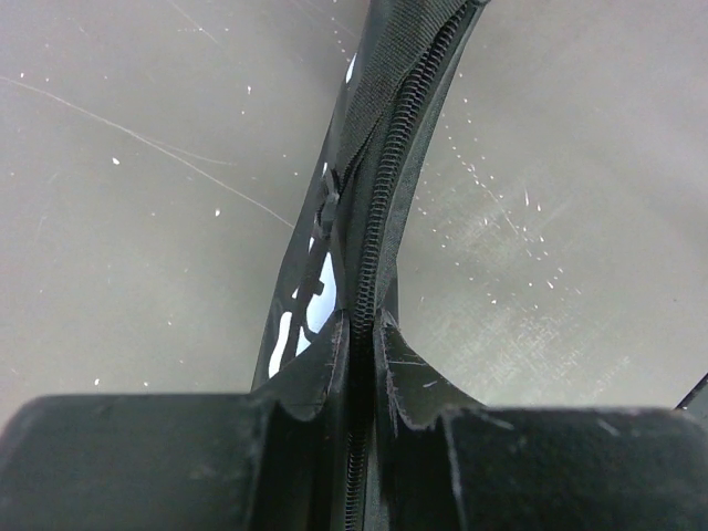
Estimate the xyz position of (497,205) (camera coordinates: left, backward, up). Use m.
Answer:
(-0.099, -0.310, 0.044)

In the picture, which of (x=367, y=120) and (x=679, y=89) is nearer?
(x=367, y=120)

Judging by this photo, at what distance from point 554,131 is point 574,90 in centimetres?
3.7

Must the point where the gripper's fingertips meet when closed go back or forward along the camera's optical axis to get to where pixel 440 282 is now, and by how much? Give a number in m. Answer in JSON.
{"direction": "forward", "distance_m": 0.153}

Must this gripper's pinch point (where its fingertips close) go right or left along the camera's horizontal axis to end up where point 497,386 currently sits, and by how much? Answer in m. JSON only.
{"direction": "right", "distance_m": 0.092}

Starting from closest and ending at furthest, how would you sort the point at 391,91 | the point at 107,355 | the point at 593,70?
the point at 391,91, the point at 107,355, the point at 593,70

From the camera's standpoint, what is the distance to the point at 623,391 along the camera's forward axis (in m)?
0.29

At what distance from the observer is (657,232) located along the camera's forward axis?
1.000ft

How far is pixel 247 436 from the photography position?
3.8 cm

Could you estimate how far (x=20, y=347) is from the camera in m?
0.30

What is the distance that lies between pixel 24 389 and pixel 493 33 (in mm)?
430

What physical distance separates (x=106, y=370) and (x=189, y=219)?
0.12 meters

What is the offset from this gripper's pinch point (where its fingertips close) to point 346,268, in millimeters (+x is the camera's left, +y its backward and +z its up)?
(5, 24, 19)

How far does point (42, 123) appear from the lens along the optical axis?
1.070 feet

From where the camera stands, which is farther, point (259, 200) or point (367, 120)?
point (259, 200)

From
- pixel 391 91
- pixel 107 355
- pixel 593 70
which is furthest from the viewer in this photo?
pixel 593 70

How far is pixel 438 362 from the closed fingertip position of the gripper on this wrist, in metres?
0.16

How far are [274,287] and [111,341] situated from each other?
12.1 cm

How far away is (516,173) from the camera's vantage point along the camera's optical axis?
31.3 centimetres

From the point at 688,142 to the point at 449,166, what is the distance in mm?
178

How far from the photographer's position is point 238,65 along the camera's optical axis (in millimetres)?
330

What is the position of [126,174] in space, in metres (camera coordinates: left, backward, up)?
(0.173, -0.319, 0.068)

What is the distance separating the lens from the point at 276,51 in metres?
0.33

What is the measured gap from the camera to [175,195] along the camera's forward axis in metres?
0.32

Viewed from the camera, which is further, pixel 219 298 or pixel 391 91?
pixel 219 298

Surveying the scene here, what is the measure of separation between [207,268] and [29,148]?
0.554ft

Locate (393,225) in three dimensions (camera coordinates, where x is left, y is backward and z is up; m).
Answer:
(-0.010, -0.124, 0.012)
